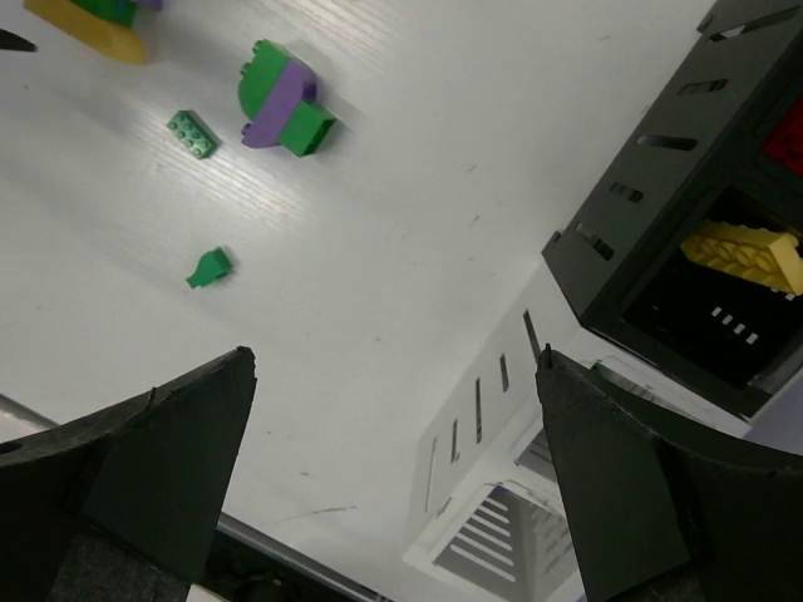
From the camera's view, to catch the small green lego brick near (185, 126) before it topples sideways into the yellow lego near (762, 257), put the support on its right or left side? Right.
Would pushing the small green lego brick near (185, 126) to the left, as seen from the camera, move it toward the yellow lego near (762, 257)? No.
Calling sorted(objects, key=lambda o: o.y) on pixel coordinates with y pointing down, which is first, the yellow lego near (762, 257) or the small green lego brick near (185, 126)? The small green lego brick.
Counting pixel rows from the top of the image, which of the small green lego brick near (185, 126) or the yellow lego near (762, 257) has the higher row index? The yellow lego.
